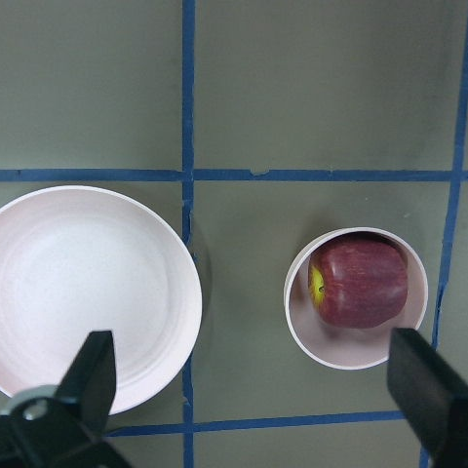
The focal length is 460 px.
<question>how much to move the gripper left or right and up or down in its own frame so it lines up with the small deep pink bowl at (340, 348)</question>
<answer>9.3 centimeters to the right / 11.4 centimeters down</answer>
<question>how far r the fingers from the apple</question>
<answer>approximately 22.9 centimeters</answer>
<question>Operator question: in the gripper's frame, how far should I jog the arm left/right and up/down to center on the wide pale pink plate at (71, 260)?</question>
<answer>14.4 centimeters to the left / 3.5 centimeters down</answer>
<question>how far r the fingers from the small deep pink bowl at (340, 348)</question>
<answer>approximately 27.2 centimeters</answer>
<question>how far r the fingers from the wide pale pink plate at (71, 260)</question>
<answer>approximately 27.7 centimeters</answer>
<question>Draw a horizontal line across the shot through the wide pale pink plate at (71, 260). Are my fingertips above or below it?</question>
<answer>below</answer>
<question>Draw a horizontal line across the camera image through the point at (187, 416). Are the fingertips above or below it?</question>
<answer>above</answer>
